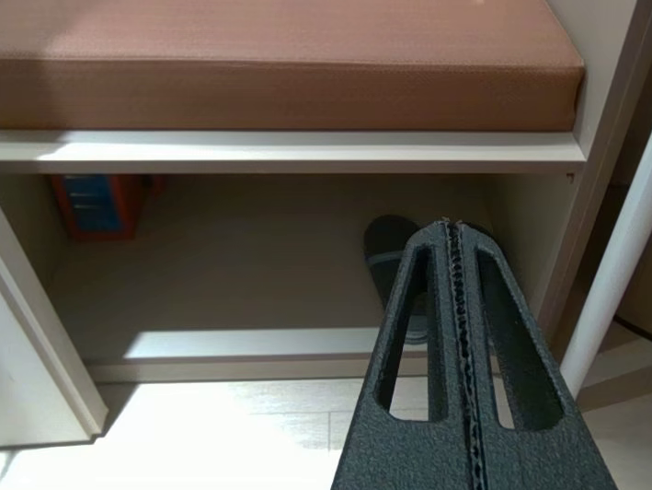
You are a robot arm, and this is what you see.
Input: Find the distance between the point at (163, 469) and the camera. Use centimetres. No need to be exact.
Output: Roughly 85 centimetres.
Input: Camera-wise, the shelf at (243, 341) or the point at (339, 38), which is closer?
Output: The point at (339, 38).
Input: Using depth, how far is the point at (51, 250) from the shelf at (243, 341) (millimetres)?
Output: Roughly 376 millimetres.
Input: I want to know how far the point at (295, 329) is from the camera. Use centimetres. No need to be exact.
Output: Roughly 95 centimetres.
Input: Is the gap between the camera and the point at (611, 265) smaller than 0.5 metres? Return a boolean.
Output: False
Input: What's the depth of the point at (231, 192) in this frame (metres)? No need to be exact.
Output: Roughly 1.18 metres.
